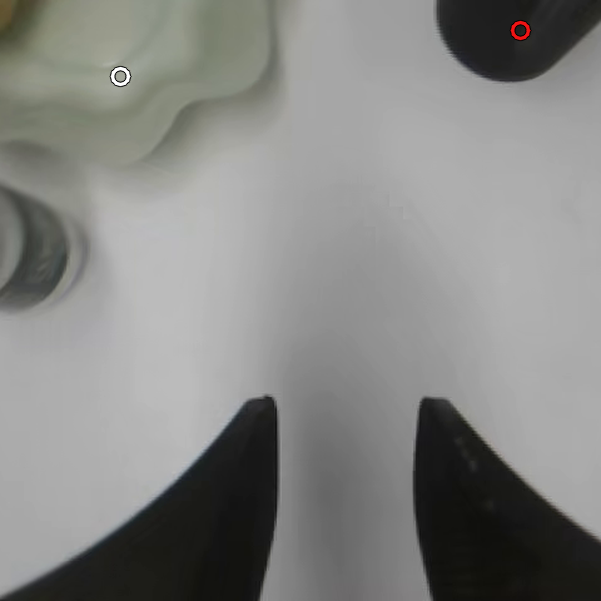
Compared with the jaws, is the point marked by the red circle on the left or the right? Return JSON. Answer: {"result": "right"}
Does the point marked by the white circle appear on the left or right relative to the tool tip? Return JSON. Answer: {"result": "left"}
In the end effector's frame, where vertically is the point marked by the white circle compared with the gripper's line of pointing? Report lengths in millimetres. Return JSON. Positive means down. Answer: {"down_mm": -56}
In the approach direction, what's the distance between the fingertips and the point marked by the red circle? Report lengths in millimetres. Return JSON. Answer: {"result_mm": 213}
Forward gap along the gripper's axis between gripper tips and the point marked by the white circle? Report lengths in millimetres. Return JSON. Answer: {"result_mm": 224}
